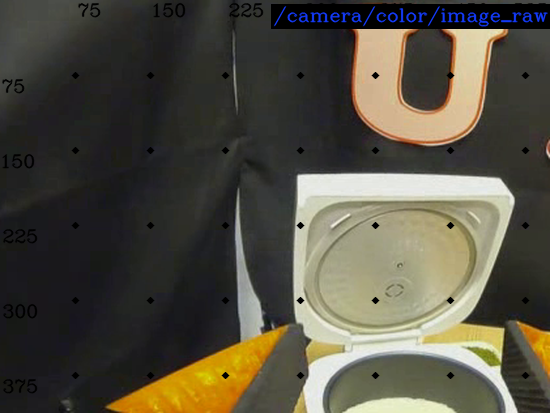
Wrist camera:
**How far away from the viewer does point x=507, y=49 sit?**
Estimated at 57.9 centimetres.

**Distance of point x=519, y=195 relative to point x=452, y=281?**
It comes to 39.2 centimetres.

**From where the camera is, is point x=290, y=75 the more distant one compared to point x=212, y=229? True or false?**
false

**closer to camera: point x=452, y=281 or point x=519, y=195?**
Pretty sure it's point x=452, y=281.

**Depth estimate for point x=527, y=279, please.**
Around 67.9 centimetres.

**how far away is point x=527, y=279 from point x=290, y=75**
Roughly 67.8 centimetres.

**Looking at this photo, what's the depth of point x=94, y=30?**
Somewhere near 57.4 centimetres.

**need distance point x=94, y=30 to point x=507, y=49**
Around 69.4 centimetres.

